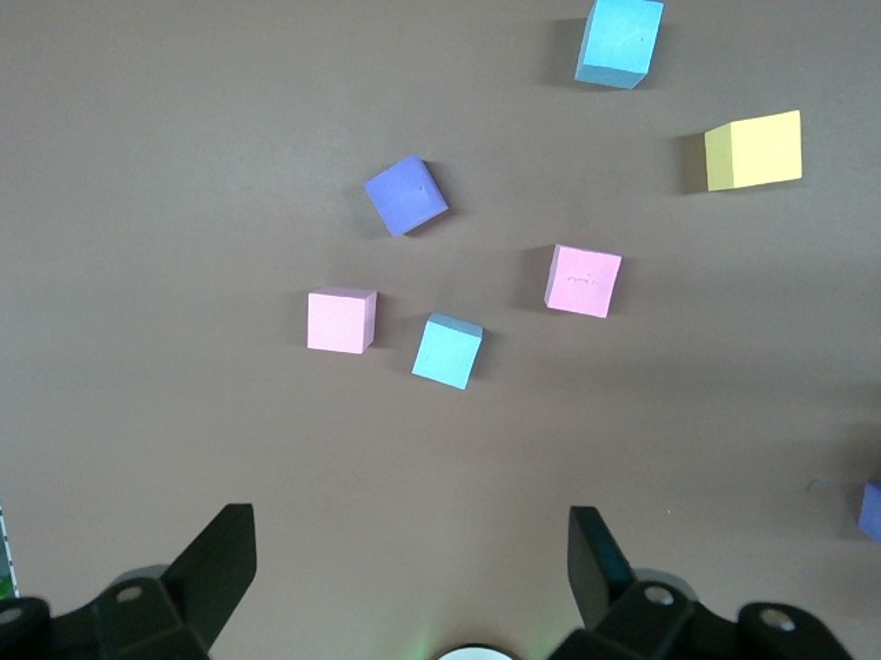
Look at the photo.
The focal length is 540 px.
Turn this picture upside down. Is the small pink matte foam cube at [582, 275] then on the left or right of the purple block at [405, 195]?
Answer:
left
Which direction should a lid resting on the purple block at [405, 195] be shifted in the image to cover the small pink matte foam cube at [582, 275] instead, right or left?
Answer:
right
